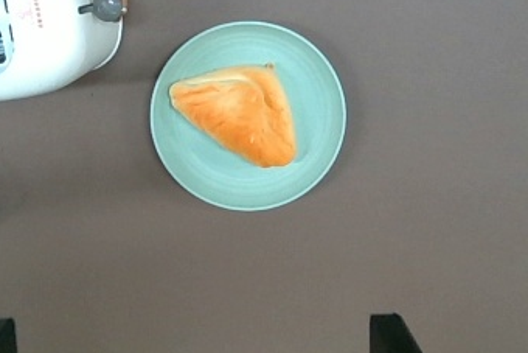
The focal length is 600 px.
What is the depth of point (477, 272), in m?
0.67
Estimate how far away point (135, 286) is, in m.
0.68
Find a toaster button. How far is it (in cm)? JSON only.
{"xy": [107, 3], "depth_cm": 48.5}
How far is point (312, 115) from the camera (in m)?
0.63
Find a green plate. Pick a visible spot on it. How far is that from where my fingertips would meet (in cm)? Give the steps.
Where the fingertips would meet: pixel (199, 311), depth ≈ 15.5 cm
Green plate: pixel (306, 145), depth ≈ 63.3 cm
Ahead = object depth - fingertip depth = 63.3 - 15.5 = 47.8 cm
Right of the fingertips ≈ 8.4 cm
Down from the fingertips ≈ -1.1 cm
Total distance = sqrt(ahead^2 + right^2 + down^2) = sqrt(47.8^2 + 8.4^2 + (-1.1)^2) = 48.5 cm
